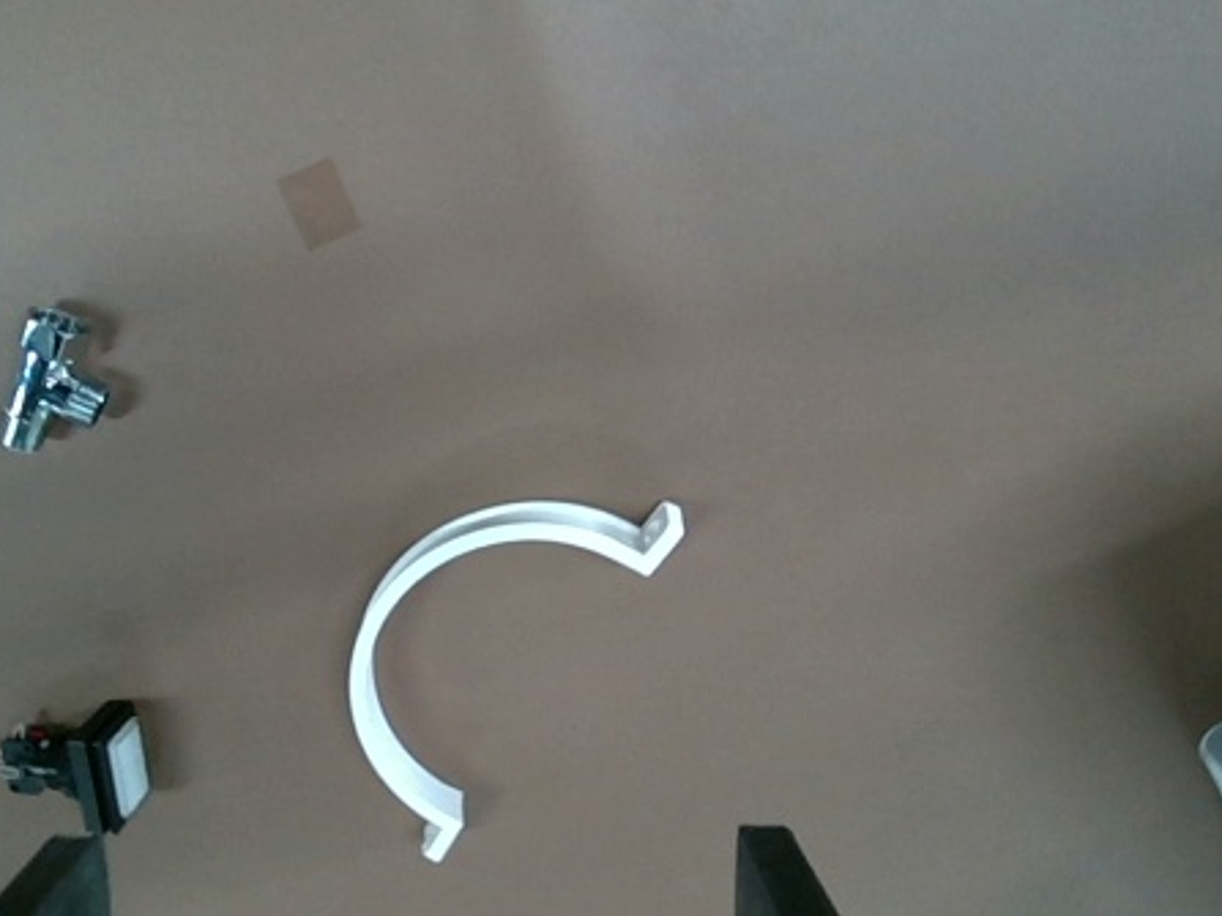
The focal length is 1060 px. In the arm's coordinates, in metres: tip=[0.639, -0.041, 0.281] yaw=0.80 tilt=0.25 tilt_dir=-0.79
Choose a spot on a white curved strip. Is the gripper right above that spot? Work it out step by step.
White curved strip: at (630, 545)
Spot straight below the gripper: (471, 370)
Error right in the picture ≈ 0.066 m
Error up in the picture ≈ -0.072 m
Picture right, in the arm's axes = (cos(yaw), sin(yaw)) = (cos(0.80), sin(0.80)) = (0.697, 0.717)
Picture up, in the arm's axes = (-sin(yaw), cos(yaw)) = (-0.717, 0.697)
Move = error right × picture right + error up × picture up = 0.066 × (0.697, 0.717) + (-0.072) × (-0.717, 0.697) = (0.098, -0.003) m
New position = tip + move = (0.639, -0.041) + (0.098, -0.003) = (0.737, -0.044) m
Distance to move = √(0.098² + (-0.003)²) = 0.098 m
Lined up (within 0.02 m)? 0.098 ≥ 0.02, so no
